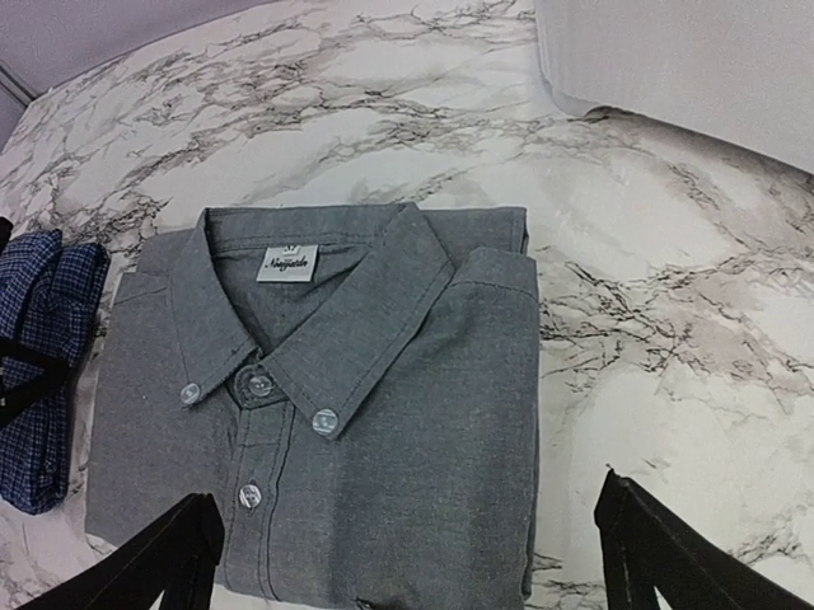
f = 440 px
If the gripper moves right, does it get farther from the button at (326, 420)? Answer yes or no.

yes

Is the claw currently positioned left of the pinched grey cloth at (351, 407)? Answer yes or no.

no

